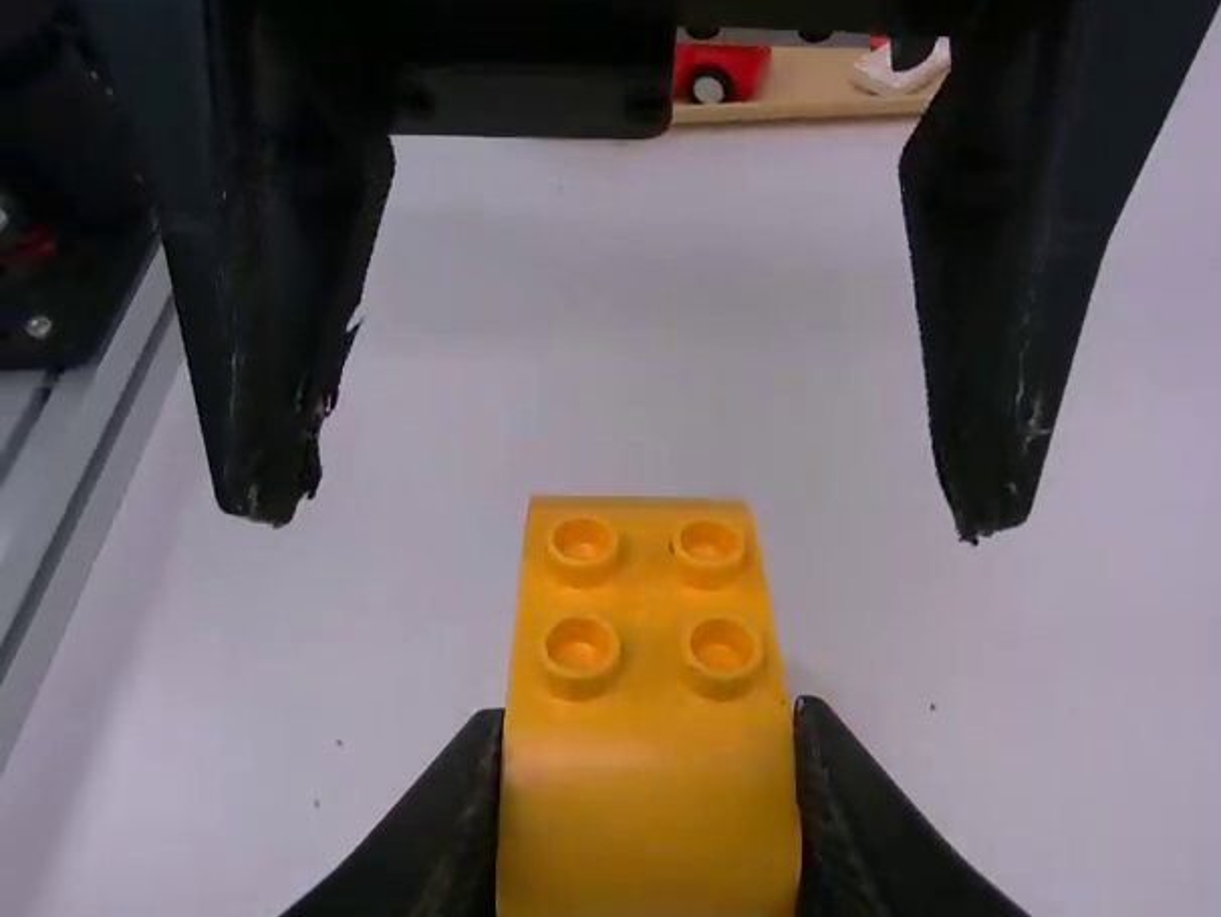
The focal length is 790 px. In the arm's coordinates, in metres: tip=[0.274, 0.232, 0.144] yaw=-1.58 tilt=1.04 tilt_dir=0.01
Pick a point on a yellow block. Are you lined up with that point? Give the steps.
Yellow block: pixel (649, 823)
Spot straight below the gripper: (652, 748)
Error right in the picture ≈ 0.000 m
Error up in the picture ≈ -0.010 m
Picture right, in the arm's axes = (cos(yaw), sin(yaw)) = (cos(-1.58), sin(-1.58)) = (-0.009, -1.000)
Picture up, in the arm's axes = (-sin(yaw), cos(yaw)) = (1.000, -0.009)
Move = error right * picture right + error up * picture up = 0.000 * (-0.009, -1.000) + (-0.010) * (1.000, -0.009) = (-0.010, 0.000) m
Goal = tip + move = (0.274, 0.232) + (-0.010, 0.000) = (0.264, 0.232) m
Distance to move = sqrt((-0.010)^2 + 0.000^2) = 0.010 m
Lined up (within 0.02 m)? 0.010 < 0.02, so yes
